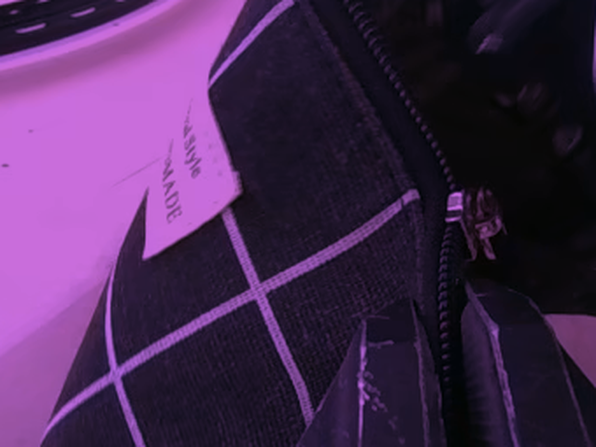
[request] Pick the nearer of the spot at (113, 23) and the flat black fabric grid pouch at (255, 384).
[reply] the flat black fabric grid pouch at (255, 384)
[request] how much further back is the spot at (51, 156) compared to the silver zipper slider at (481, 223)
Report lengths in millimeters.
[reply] 164mm
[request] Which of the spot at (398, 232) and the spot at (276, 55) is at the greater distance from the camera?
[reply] the spot at (276, 55)
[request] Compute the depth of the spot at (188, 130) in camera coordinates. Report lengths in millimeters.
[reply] 150mm
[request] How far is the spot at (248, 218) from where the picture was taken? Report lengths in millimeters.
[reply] 122mm
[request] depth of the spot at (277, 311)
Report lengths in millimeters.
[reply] 112mm
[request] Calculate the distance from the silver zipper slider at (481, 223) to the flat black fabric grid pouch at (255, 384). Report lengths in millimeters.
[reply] 43mm
